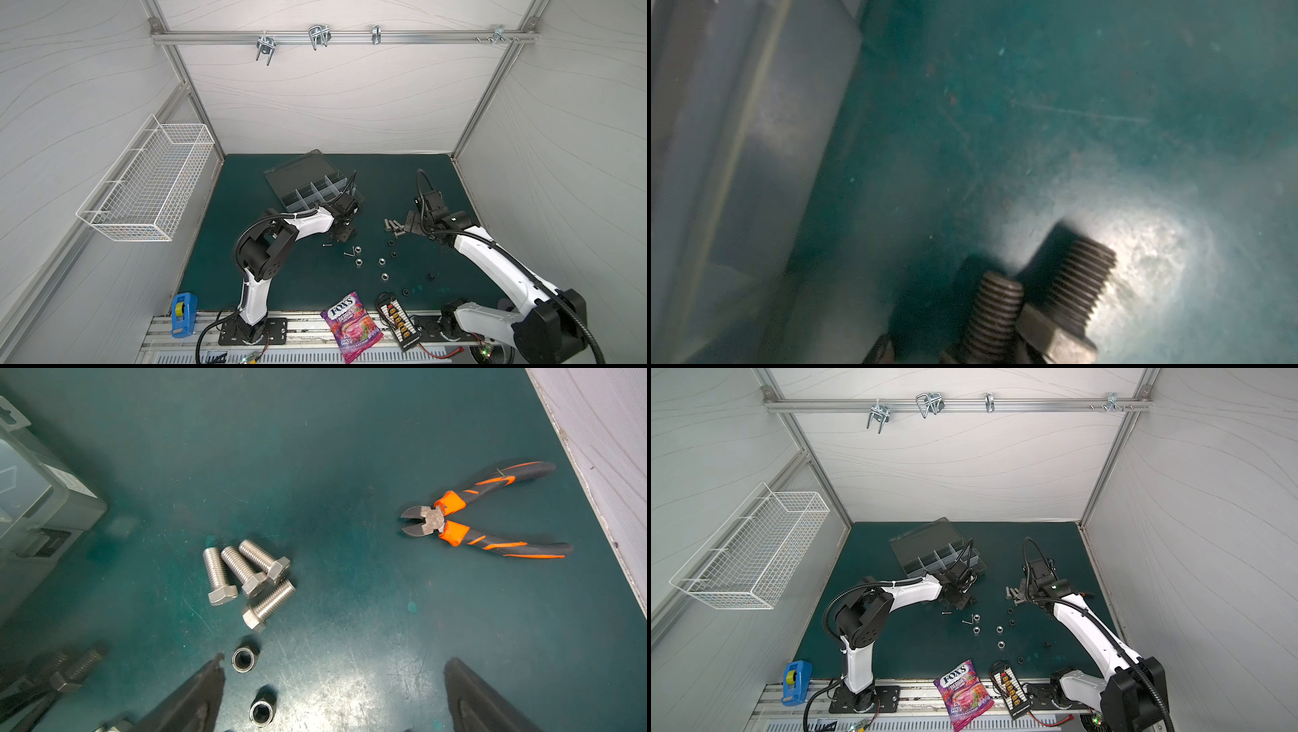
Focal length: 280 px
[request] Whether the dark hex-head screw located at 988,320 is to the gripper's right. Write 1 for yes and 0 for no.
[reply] 1
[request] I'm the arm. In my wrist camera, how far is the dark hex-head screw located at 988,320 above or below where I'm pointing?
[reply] 1.9 centimeters up.
